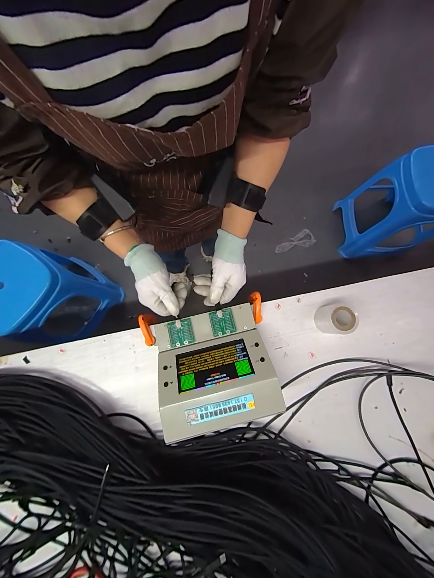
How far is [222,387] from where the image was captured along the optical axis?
31.4cm

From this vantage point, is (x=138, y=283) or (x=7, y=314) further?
(x=7, y=314)

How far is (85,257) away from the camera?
3.829ft

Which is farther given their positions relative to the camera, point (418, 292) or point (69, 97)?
point (418, 292)

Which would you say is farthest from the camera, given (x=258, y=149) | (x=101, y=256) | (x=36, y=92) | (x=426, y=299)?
(x=101, y=256)

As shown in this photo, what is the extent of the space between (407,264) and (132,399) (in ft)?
4.78

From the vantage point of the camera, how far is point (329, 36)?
204 millimetres

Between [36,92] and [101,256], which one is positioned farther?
[101,256]

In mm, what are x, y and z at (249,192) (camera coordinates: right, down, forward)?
(46, -138, 318)

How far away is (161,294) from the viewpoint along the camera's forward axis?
353mm

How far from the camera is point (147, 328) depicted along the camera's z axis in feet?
1.27

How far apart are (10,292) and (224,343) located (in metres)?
0.76

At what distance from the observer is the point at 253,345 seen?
1.145 feet

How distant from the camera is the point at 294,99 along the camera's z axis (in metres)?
0.25

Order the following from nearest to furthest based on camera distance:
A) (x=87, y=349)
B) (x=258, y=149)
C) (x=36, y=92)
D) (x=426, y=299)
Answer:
(x=36, y=92)
(x=258, y=149)
(x=87, y=349)
(x=426, y=299)

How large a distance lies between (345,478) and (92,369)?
0.46 m

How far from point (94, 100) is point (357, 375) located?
50.4cm

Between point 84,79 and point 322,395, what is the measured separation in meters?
0.49

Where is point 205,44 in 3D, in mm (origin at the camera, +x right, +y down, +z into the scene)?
(-9, -181, 164)

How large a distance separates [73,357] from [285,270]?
1.31 metres

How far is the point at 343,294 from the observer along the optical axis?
0.42 meters

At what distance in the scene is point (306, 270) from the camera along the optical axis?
143.6 centimetres

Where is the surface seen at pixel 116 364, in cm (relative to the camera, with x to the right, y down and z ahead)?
(-17.5, 13.3, 38.8)
